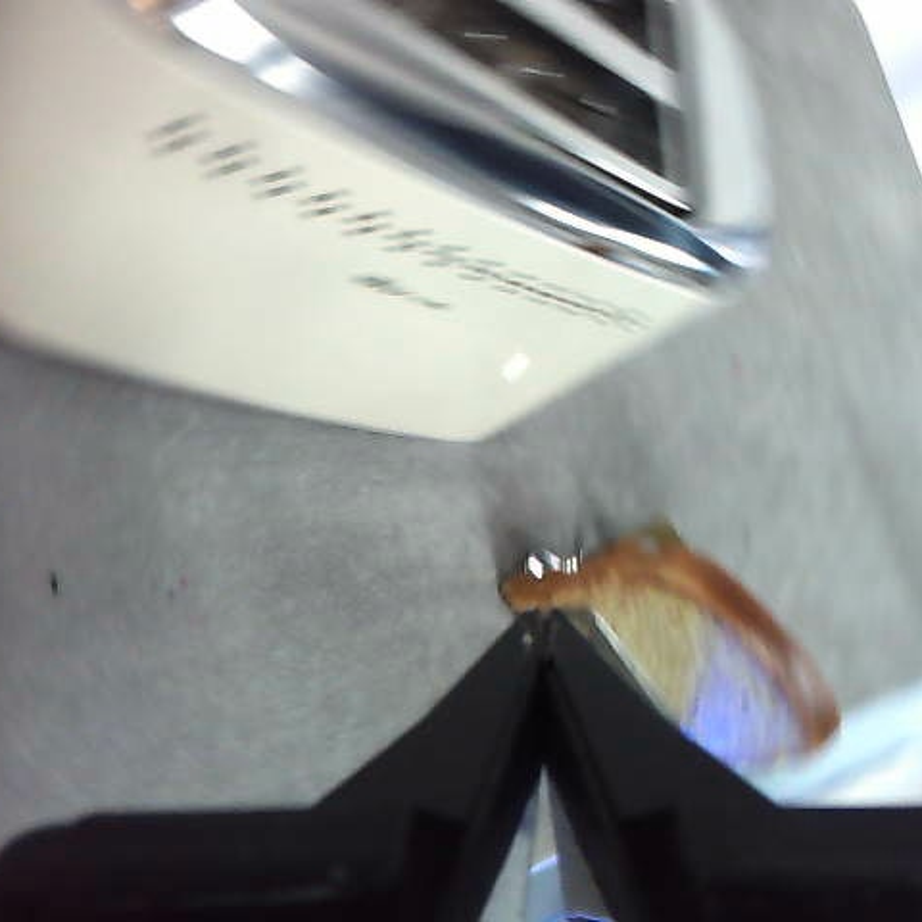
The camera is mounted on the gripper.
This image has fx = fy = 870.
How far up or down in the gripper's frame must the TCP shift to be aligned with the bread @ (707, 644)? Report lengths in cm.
down: 15.1 cm
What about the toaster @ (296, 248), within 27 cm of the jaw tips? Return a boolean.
true
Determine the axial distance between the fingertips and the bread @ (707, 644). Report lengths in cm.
around 24.7 cm
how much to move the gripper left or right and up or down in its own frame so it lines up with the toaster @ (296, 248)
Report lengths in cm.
left: 7.1 cm; up: 4.1 cm
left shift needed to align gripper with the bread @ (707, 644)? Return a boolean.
false
